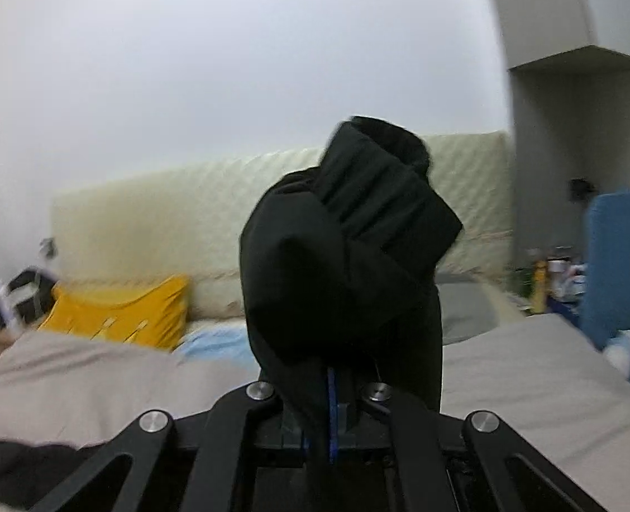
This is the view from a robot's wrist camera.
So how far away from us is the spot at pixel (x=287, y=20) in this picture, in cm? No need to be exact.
96 centimeters
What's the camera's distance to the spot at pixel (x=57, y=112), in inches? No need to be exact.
42 inches
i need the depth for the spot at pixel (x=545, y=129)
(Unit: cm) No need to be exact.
97 centimeters
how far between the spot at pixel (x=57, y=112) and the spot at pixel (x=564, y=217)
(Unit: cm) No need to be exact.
214 centimeters
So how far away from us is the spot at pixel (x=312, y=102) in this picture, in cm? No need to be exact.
105 centimeters
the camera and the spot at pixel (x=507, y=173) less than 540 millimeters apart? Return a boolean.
false
